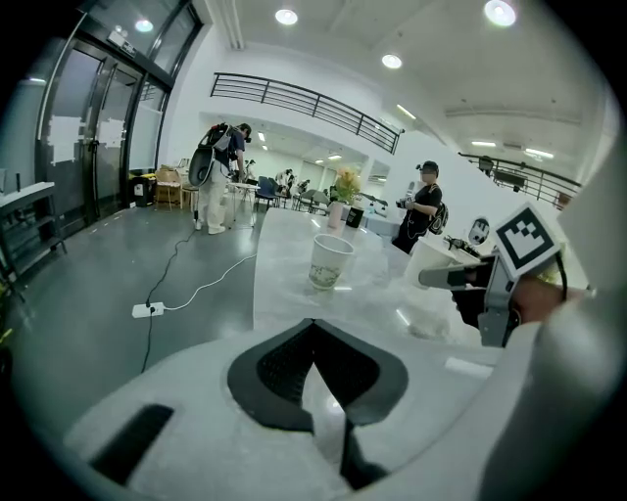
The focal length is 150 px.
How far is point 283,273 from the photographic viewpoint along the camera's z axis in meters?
0.29

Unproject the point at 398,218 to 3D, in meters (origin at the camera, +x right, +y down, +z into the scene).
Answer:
(2.433, -0.795, 3.910)

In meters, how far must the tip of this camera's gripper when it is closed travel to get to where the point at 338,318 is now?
0.13

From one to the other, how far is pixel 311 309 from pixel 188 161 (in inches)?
161.58

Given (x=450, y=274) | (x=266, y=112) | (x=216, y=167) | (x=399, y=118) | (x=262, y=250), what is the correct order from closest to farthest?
(x=450, y=274) → (x=262, y=250) → (x=216, y=167) → (x=266, y=112) → (x=399, y=118)

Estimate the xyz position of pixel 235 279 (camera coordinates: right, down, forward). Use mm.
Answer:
(-697, 297, 1214)

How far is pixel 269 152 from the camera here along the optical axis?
5.06 meters

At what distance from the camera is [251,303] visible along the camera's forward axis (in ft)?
3.40

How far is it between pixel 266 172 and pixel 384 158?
14.346 feet

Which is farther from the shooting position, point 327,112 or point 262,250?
point 327,112

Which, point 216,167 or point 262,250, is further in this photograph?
point 216,167

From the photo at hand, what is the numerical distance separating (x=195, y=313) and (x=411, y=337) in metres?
1.16

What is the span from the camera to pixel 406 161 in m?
3.84

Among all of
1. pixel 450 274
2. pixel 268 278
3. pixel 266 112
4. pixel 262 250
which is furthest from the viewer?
pixel 266 112

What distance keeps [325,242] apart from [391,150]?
612.2cm

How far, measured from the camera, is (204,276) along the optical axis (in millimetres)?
1106

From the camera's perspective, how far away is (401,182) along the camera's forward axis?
3.98 meters

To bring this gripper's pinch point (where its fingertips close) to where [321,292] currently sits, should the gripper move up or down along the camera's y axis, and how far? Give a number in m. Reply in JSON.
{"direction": "down", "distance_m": 0.032}

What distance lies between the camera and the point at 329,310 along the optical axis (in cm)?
22.9

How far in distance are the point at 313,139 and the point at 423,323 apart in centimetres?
520.3

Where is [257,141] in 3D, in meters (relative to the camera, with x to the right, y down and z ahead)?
(-2.133, -3.953, 4.695)

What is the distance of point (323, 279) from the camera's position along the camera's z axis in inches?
10.38

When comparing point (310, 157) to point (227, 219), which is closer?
point (227, 219)

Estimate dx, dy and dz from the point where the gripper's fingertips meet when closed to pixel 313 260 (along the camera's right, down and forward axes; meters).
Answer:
(-0.008, -0.027, 0.154)

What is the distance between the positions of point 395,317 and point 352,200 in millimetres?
550

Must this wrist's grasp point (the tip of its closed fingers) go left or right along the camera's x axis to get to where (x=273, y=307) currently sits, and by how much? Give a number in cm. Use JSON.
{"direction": "left", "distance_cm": 6.7}

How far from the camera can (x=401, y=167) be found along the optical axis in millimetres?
4009
